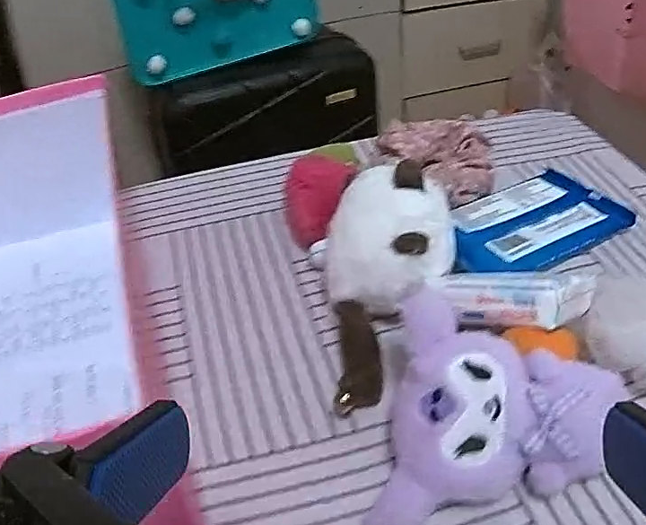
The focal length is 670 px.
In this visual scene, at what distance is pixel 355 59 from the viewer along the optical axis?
99.6cm

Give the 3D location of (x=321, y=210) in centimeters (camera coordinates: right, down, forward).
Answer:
(-0.1, -3.1, 39.9)

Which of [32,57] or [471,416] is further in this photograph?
[32,57]

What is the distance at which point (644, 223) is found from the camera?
1.376 ft

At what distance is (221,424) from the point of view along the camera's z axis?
317 millimetres

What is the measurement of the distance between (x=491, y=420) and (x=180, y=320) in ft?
0.632

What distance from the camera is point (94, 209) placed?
0.439 metres

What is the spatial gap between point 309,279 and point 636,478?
0.975ft

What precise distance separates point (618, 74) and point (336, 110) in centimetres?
47.7

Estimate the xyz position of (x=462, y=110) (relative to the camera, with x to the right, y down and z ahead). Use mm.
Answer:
(291, -321, 1369)

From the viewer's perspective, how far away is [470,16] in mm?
1240

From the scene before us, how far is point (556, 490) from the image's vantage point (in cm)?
26.2

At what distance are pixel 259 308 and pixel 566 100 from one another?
1086 mm

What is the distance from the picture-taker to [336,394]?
1.019 ft

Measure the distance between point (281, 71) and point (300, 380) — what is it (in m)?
0.715

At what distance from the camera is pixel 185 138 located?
955mm

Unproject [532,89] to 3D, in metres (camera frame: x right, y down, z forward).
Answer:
(0.424, -0.356, 1.292)

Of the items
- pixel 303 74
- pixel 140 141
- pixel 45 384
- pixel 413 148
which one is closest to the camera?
pixel 45 384

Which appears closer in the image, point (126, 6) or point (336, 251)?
point (336, 251)

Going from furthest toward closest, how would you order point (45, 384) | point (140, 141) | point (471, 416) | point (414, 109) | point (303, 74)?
point (414, 109) → point (140, 141) → point (303, 74) → point (45, 384) → point (471, 416)

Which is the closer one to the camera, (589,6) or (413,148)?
(413,148)

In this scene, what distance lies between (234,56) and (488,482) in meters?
0.833

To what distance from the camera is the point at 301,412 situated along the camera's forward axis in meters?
0.319
